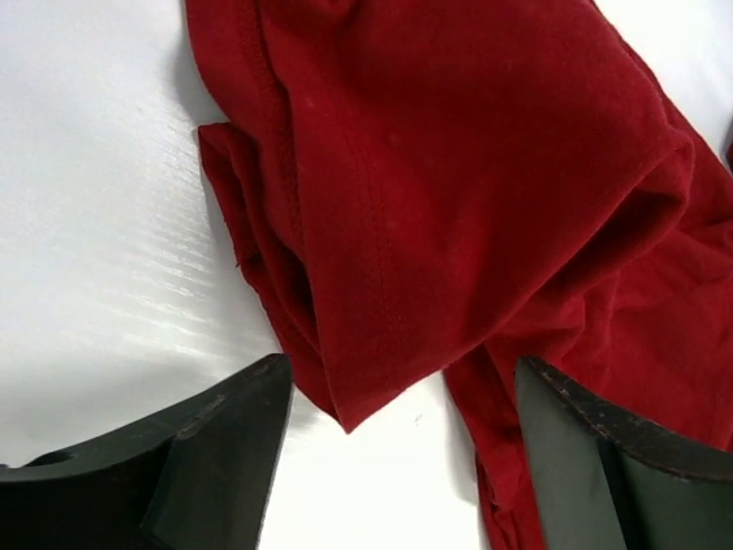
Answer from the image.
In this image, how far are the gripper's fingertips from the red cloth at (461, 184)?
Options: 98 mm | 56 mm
56 mm
